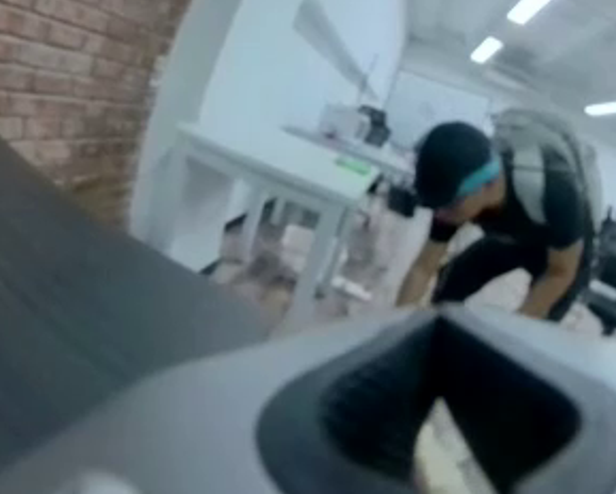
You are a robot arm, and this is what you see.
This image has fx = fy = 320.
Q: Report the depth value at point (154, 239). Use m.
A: 1.121
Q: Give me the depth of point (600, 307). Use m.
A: 1.358
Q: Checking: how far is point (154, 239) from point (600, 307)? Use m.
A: 2.130
